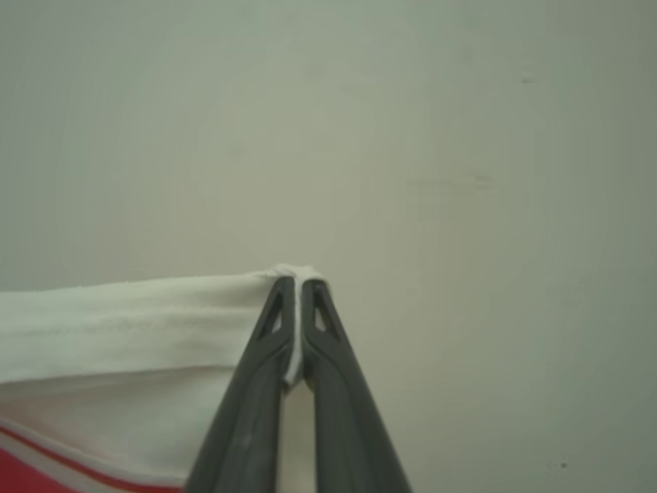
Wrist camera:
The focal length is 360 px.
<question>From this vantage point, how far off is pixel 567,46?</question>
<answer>Roughly 40.7 centimeters</answer>
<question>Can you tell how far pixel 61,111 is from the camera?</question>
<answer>Roughly 41.4 centimeters</answer>
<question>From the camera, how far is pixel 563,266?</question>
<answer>Roughly 40.6 centimeters</answer>
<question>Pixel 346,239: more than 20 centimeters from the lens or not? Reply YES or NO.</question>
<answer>YES</answer>
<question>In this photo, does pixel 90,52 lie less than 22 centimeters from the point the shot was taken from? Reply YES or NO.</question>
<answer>NO</answer>
